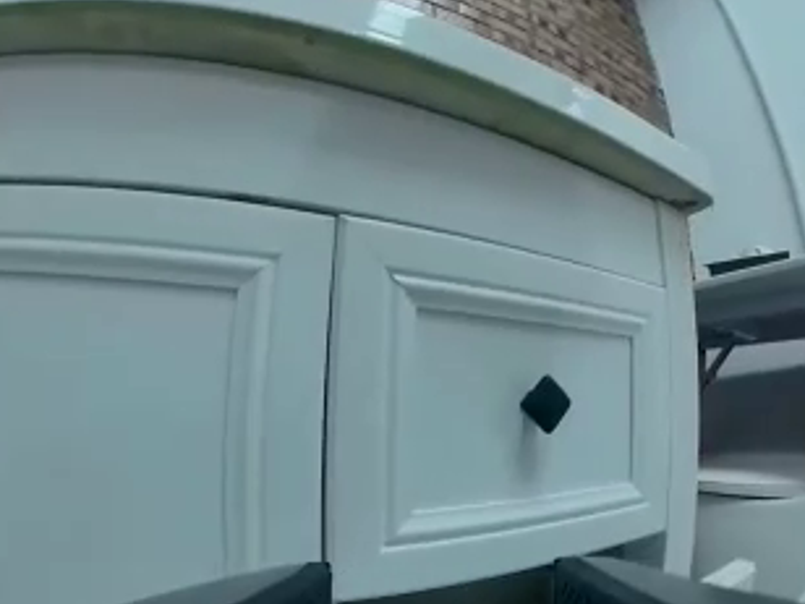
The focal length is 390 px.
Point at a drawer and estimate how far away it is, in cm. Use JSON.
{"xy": [445, 485], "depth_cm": 22.8}
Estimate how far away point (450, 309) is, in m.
0.237
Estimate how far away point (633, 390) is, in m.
0.295
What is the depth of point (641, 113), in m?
1.073
